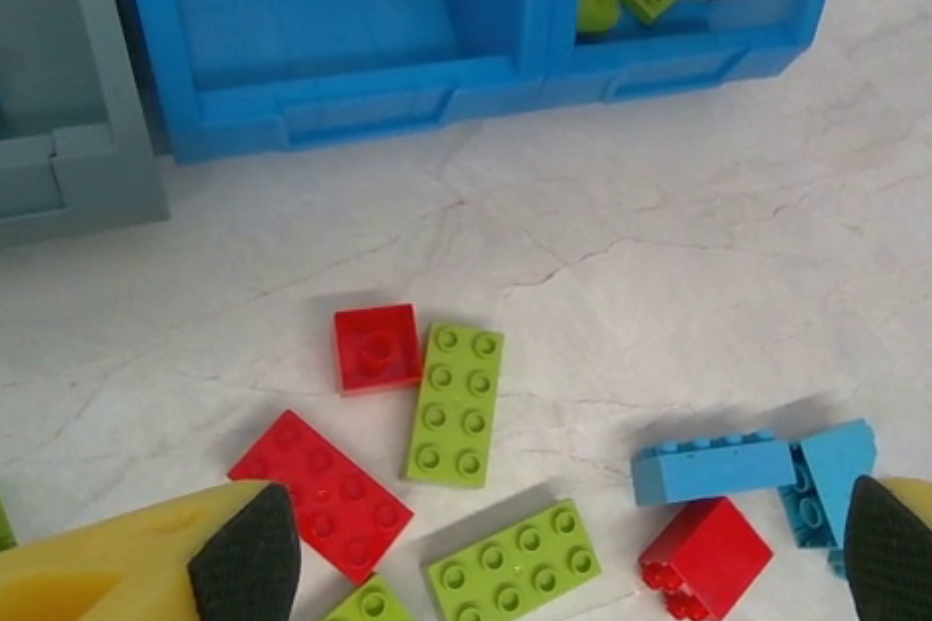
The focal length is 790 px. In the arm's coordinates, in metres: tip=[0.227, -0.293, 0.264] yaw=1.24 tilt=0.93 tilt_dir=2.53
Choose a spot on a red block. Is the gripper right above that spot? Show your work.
Red block: at (704, 559)
Where the gripper would land: (352, 563)
Error right in the picture ≈ 0.136 m
Error up in the picture ≈ 0.001 m
Picture right, in the arm's axes = (cos(yaw), sin(yaw)) = (cos(1.24), sin(1.24)) = (0.325, 0.946)
Picture up, in the arm's axes = (-sin(yaw), cos(yaw)) = (-0.946, 0.325)
Move = error right × picture right + error up × picture up = 0.136 × (0.325, 0.946) + 0.001 × (-0.946, 0.325) = (0.043, 0.129) m
New position = tip + move = (0.227, -0.293) + (0.043, 0.129) = (0.270, -0.164) m
Distance to move = √(0.043² + 0.129²) = 0.136 m
Lined up (within 0.02 m)? 0.136 ≥ 0.02, so no
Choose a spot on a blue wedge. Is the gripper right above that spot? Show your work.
Blue wedge: at (832, 473)
Where the gripper would land: (352, 563)
Error right in the picture ≈ 0.201 m
Error up in the picture ≈ 0.036 m
Picture right, in the arm's axes = (cos(yaw), sin(yaw)) = (cos(1.24), sin(1.24)) = (0.325, 0.946)
Picture up, in the arm's axes = (-sin(yaw), cos(yaw)) = (-0.946, 0.325)
Move = error right × picture right + error up × picture up = 0.201 × (0.325, 0.946) + 0.036 × (-0.946, 0.325) = (0.031, 0.202) m
New position = tip + move = (0.227, -0.293) + (0.031, 0.202) = (0.258, -0.091) m
Distance to move = √(0.031² + 0.202²) = 0.204 m
Lined up (within 0.02 m)? 0.204 ≥ 0.02, so no
